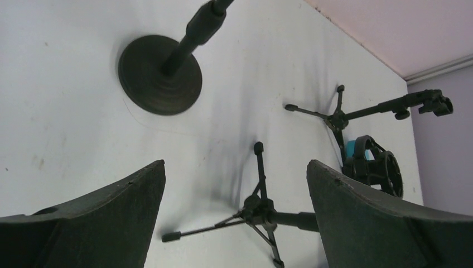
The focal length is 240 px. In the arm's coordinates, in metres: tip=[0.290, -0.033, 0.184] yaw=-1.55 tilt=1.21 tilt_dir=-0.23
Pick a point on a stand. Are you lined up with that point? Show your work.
Stand: at (256, 214)
Going straight down, the gripper lands at: (156, 182)
Error right in the image ≈ 0.110 m
Error up in the image ≈ -0.039 m
Image right, in the arm's axes = (cos(yaw), sin(yaw)) = (cos(-1.55), sin(-1.55)) = (0.021, -1.000)
Image up, in the arm's axes = (-sin(yaw), cos(yaw)) = (1.000, 0.021)
Move = error right × image right + error up × image up = 0.110 × (0.021, -1.000) + (-0.039) × (1.000, 0.021) = (-0.037, -0.111) m
Target = tip + move = (0.290, -0.033) + (-0.037, -0.111) = (0.253, -0.144) m
Distance to move = √((-0.037)² + (-0.111)²) = 0.117 m
Lined up (within 0.02 m)? 0.117 ≥ 0.02, so no
